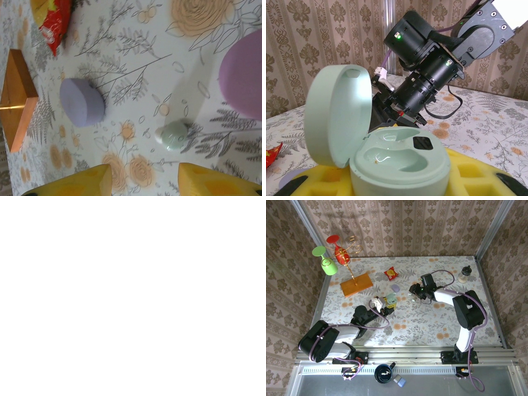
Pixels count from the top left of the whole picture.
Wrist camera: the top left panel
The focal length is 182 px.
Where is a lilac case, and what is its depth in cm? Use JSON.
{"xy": [81, 102], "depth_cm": 17.3}
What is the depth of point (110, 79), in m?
0.181
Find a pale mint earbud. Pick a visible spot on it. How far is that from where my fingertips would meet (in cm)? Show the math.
Where the fingertips would meet: at (145, 172), depth ≈ 9.3 cm
Pale mint earbud: at (173, 134), depth ≈ 12.4 cm
Forward = object depth - fingertip depth = 12.4 - 9.3 = 3.1 cm
Right of the fingertips ≈ 2.0 cm
Down from the fingertips ≈ -1.4 cm
Straight-line distance = √(forward² + right² + down²) = √(3.1² + 2.0² + (-1.4)²) = 3.9 cm
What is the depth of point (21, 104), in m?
0.327
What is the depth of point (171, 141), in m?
0.125
